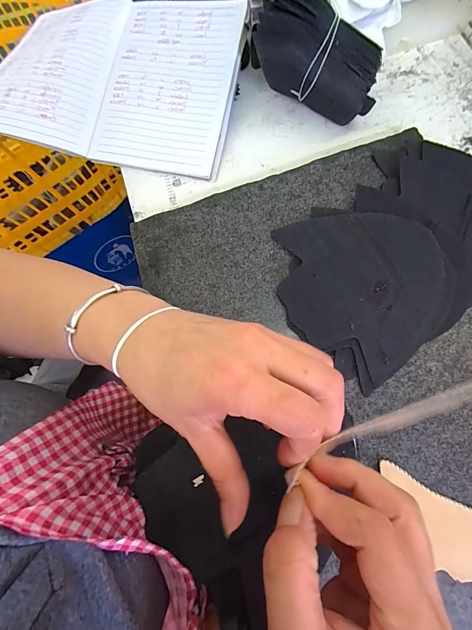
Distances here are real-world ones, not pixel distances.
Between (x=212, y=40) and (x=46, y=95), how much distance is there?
23.0cm

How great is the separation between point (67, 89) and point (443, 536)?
2.138 ft

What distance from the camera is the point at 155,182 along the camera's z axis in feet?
1.309

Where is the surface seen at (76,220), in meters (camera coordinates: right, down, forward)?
(-0.324, -0.199, 0.654)

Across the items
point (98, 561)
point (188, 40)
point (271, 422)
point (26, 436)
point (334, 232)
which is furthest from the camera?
point (188, 40)

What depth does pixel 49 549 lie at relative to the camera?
0.180 metres

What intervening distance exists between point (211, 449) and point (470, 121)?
50.9 cm

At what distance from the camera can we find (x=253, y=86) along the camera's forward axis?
419 millimetres

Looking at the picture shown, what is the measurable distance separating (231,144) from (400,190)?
22.6cm

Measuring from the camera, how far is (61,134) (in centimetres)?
40.7

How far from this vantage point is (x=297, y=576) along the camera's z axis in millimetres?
120

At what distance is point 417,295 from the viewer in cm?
27.8

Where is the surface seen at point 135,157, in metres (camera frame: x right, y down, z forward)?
(-0.127, -0.208, 0.403)

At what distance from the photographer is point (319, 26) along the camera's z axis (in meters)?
0.313

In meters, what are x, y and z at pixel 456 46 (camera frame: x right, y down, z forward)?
(0.327, -0.395, 0.392)

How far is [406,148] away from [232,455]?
388 mm

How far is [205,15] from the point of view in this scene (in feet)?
1.311

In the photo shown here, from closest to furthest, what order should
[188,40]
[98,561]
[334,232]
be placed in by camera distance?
[98,561] < [334,232] < [188,40]

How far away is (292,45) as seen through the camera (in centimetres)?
31.9

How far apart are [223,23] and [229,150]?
0.547 ft

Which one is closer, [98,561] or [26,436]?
[98,561]

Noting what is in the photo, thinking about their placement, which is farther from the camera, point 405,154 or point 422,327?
point 405,154
